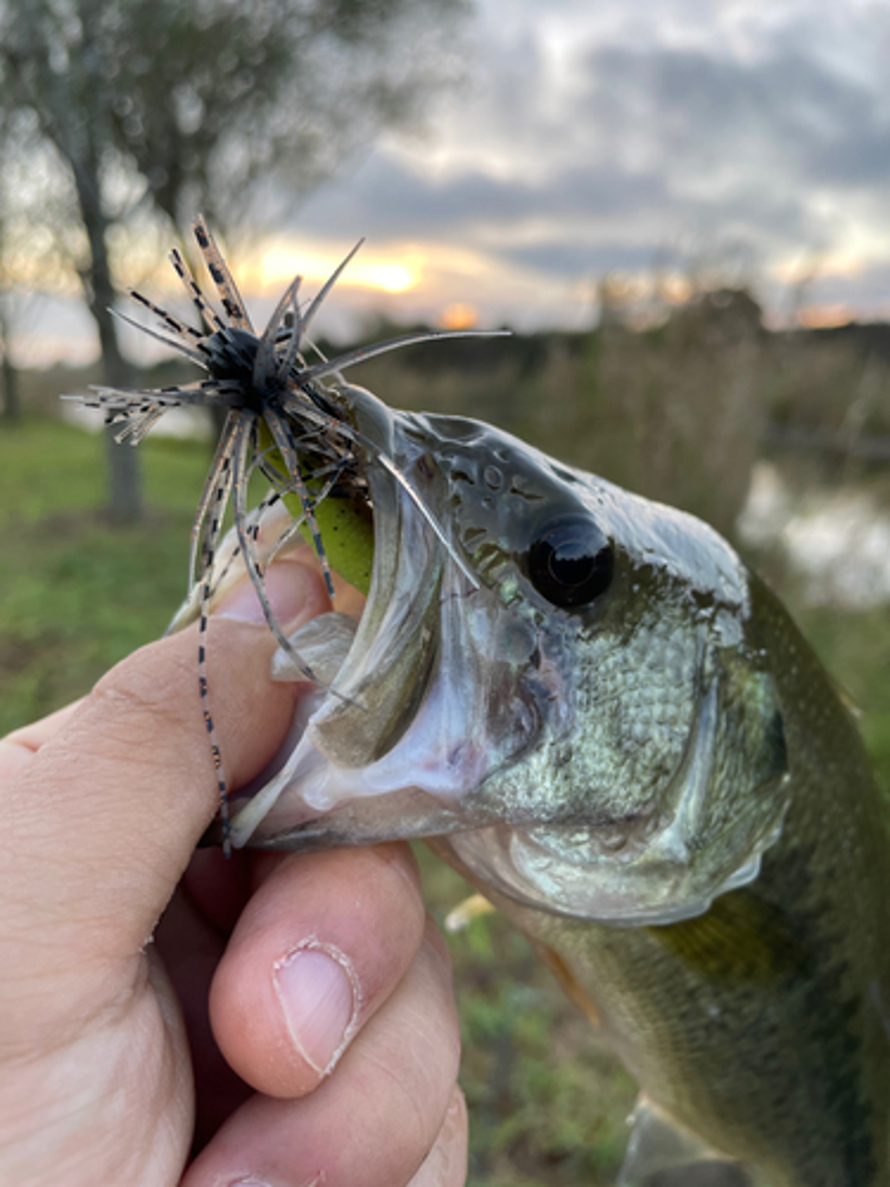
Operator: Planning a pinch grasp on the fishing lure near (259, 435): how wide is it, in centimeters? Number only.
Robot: 4.3
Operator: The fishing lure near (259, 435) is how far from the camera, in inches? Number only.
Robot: 4.1
